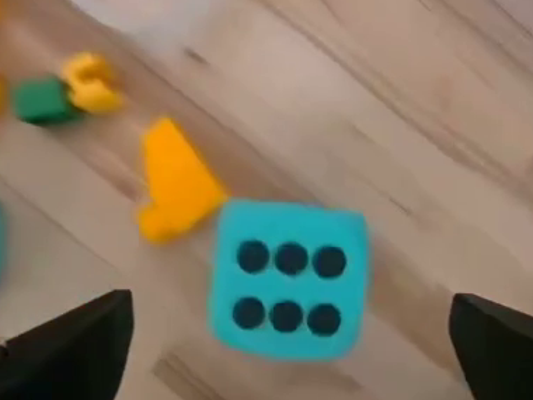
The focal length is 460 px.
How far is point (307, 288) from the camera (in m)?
0.227
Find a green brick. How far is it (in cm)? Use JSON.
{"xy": [44, 108], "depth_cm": 28.1}
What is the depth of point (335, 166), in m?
0.303
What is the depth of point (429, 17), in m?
0.293
